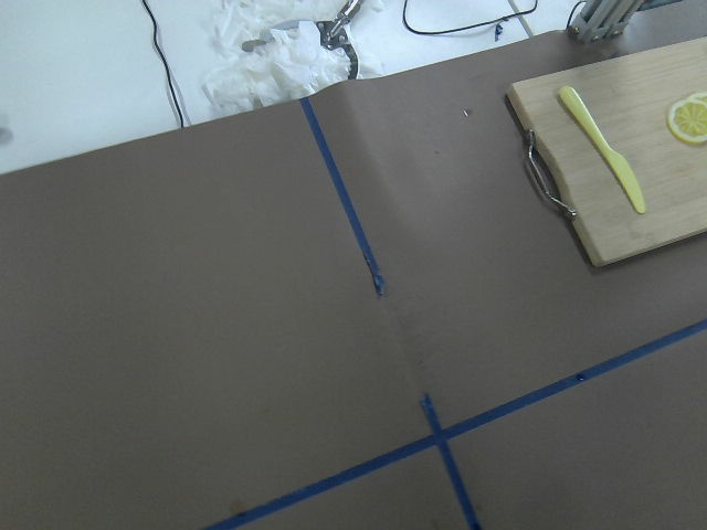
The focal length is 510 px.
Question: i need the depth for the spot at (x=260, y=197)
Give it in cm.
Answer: about 54.1 centimeters

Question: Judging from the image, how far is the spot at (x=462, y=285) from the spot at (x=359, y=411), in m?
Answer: about 0.167 meters

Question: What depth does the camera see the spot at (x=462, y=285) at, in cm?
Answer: about 53.4 centimeters

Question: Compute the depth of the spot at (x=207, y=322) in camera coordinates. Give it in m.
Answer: about 0.493 meters

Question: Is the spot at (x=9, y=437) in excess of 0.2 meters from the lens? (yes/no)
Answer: yes

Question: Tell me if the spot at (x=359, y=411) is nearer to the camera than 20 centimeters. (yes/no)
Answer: no

